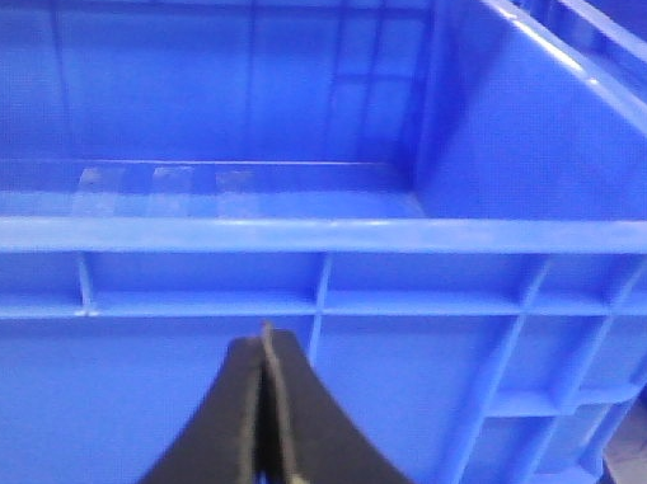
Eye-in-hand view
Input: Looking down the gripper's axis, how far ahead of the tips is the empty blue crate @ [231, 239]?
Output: Approximately 55 millimeters
